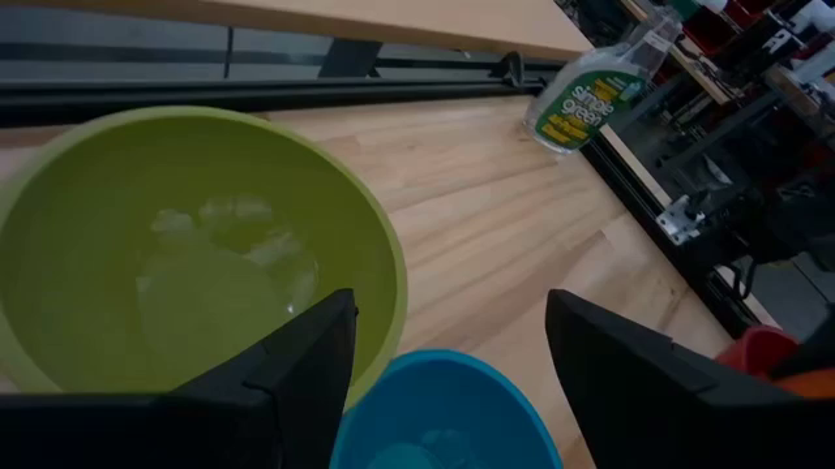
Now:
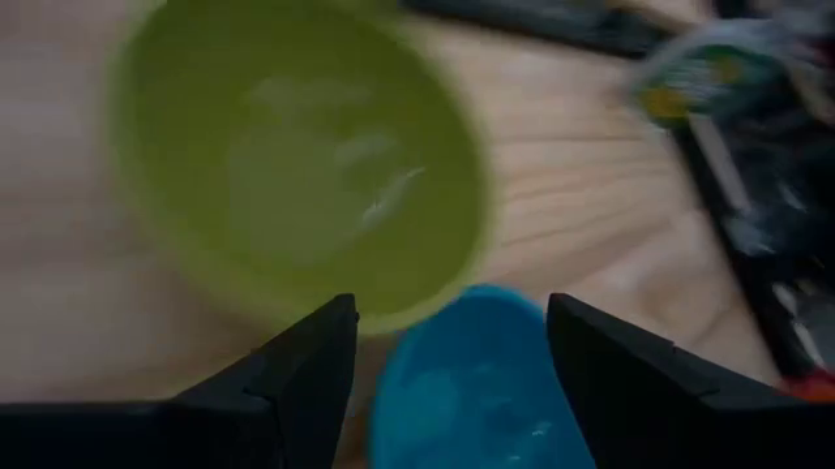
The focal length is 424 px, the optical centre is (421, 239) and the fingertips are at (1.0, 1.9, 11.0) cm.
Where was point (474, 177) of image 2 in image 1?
[382, 250]
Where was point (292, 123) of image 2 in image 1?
[199, 242]
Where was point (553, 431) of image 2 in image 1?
out of view
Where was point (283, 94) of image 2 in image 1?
[184, 218]
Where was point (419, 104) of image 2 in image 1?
[321, 193]
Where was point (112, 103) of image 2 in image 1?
out of view
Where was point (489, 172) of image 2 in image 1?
[395, 240]
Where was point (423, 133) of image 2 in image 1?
[330, 218]
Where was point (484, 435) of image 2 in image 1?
out of view
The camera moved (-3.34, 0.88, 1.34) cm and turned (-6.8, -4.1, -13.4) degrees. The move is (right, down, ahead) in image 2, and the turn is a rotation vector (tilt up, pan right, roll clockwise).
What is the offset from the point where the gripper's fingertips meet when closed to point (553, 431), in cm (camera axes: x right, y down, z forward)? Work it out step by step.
Match in image 1: out of view, so can't triangulate
Depth by eye ≈ 27.1 cm
Right of the camera ≈ 8.6 cm
Down from the camera ≈ 12.5 cm
Offset = (right, down, depth) - fingertips = (8.6, 12.5, 27.1) - (1.0, 1.9, 11.0) = (7.6, 10.6, 16.1) cm
Between the fingers? no
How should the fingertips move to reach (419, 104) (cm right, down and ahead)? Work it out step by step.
Match in image 1: (321, 193)
Lens distortion: small
With the camera's turn undone = (321, 193) rotated by (6.8, 4.1, 13.4) degrees = (370, 124)
Disparity in x = 370 - 419 = -49 px
Pixels from centre = 370 - 421 = -51 px
Depth = (focal length × move right - pixels from centre × move ahead) / disparity = (424 × (-3.34) - (-51) × 1.34) / (-49) = (-1416.16 - (-68.34)) / (-49) = -1347.82 / (-49) = 27.5 cm
Right of the camera = (x - centre x) × depth / focal length = (419 - 421) × 27.5 / 424 = -0.1 cm
Down from the camera = (y - centre y) × depth / focal length = (104 - 239) × 27.5 / 424 = -8.8 cm
Offset = (right, down, depth) - fingertips = (-0.1, -8.8, 27.5) - (1.0, 1.9, 11.0) = (-1.1, -10.7, 16.5) cm
Between the fingers? no
